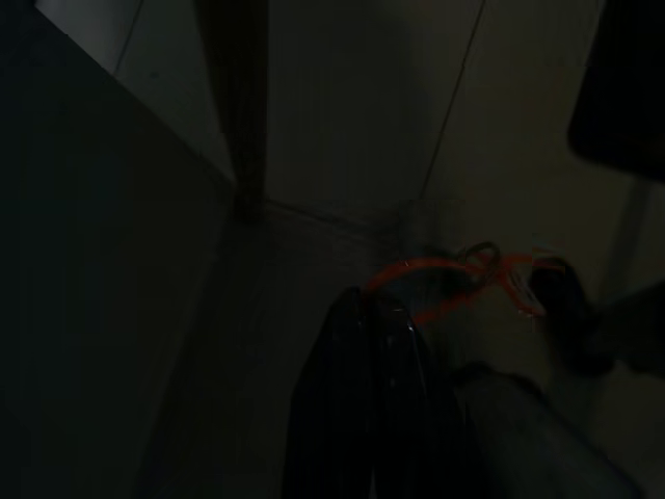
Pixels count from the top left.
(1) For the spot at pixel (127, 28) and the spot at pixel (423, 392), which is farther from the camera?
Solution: spot at pixel (127, 28)
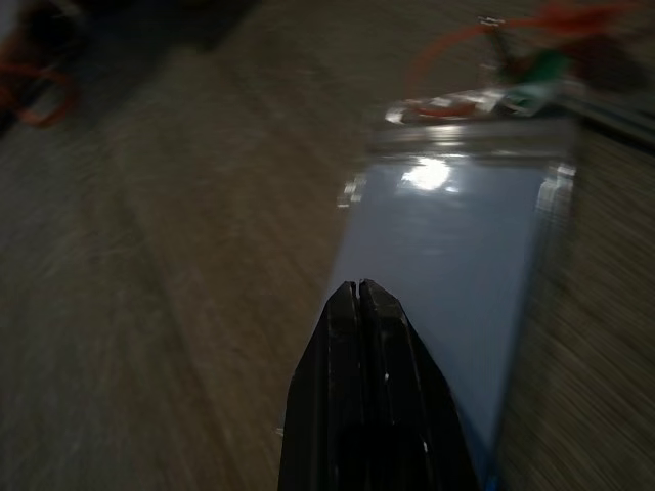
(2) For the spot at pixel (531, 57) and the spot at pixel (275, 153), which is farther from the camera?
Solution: spot at pixel (275, 153)
